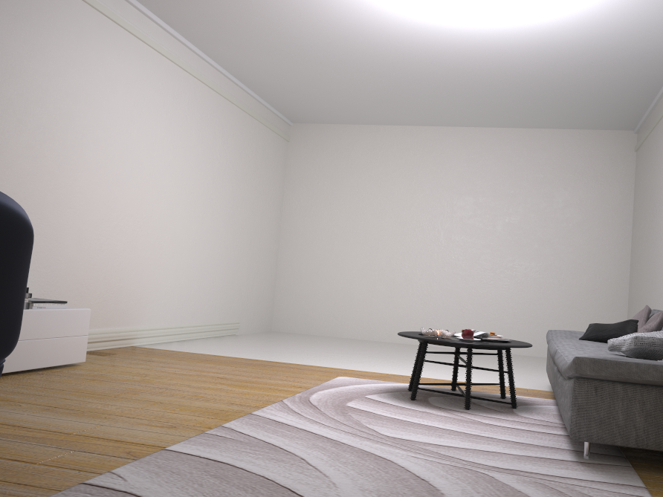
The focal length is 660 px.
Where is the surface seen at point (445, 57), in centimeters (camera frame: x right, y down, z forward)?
(119, -199, 680)

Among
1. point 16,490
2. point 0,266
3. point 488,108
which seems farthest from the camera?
point 488,108

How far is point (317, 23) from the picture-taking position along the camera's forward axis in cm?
626

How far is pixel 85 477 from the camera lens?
2.36m

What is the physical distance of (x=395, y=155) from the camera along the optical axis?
975 cm

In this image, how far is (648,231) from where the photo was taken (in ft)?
24.8

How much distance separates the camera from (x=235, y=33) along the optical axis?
674cm

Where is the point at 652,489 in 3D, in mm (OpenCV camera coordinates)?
(1322, 995, 2632)

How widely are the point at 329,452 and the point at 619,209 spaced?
286 inches

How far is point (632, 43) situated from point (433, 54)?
192 centimetres

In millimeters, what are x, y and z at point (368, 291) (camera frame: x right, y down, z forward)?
(545, 636, 9706)

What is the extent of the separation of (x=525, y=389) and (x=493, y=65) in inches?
136

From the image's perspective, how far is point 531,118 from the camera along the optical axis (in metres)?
8.73

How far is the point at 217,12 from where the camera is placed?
6.25 m

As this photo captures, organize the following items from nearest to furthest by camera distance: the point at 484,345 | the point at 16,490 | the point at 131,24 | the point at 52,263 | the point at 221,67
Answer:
the point at 16,490, the point at 484,345, the point at 52,263, the point at 131,24, the point at 221,67

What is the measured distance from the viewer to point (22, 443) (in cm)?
276

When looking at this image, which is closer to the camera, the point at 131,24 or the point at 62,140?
the point at 62,140

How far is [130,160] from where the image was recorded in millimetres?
6325

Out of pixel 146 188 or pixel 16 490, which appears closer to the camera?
pixel 16 490

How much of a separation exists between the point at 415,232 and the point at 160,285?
4026mm

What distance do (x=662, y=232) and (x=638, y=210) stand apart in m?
1.71

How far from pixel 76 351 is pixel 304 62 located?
13.3 feet
